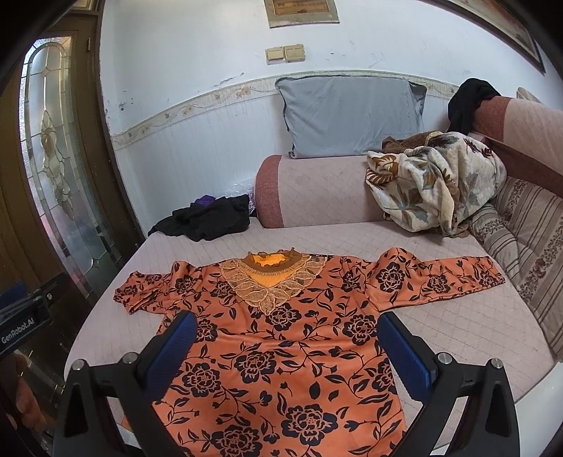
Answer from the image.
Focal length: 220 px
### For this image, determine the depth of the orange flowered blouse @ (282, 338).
Approximately 381 mm.

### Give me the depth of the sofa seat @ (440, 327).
Close to 333 mm.

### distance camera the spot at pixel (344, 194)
The depth is 757 mm.

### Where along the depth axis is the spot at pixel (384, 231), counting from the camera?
Its depth is about 678 mm.

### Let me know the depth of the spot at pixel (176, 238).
Around 796 mm.

